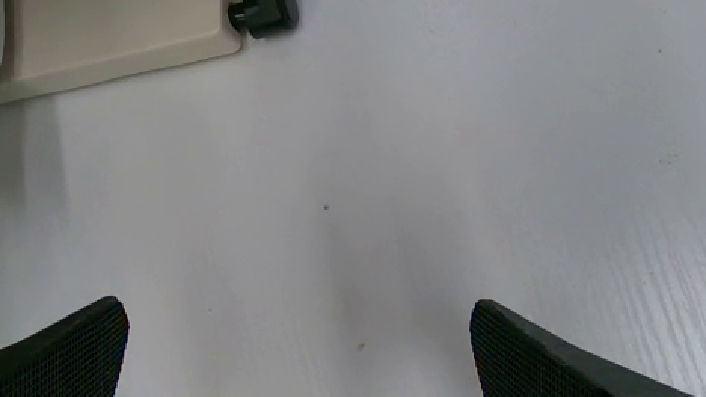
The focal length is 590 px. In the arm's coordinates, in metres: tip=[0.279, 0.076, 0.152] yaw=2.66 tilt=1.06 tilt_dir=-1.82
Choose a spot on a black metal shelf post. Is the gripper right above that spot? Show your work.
Black metal shelf post: at (267, 9)
Going straight down, the gripper lands at: (412, 321)
Error right in the picture ≈ -0.063 m
Error up in the picture ≈ 0.155 m
Picture right, in the arm's axes = (cos(yaw), sin(yaw)) = (cos(2.66), sin(2.66)) = (-0.886, 0.463)
Picture up, in the arm's axes = (-sin(yaw), cos(yaw)) = (-0.463, -0.886)
Move = error right × picture right + error up × picture up = -0.063 × (-0.886, 0.463) + 0.155 × (-0.463, -0.886) = (-0.016, -0.166) m
Goal = tip + move = (0.279, 0.076) + (-0.016, -0.166) = (0.263, -0.090) m
Distance to move = √((-0.016)² + (-0.166)²) = 0.167 m
Lined up (within 0.02 m)? 0.167 ≥ 0.02, so no
